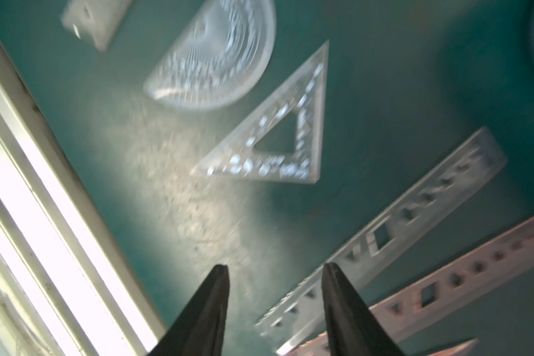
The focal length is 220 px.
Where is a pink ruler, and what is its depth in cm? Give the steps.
Position in the image: (443, 282)
Edge pixels: (457, 258), (479, 297)
Size in pixels = √((479 − 457)² + (297 − 258)²) = 45 px
Physical size ≈ 3.4 cm
Distance = focal length × physical size ÷ size in pixels = 220 × 3.4 ÷ 45 = 16.6 cm
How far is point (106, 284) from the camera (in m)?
0.160
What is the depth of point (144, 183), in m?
0.161
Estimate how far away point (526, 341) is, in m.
0.174
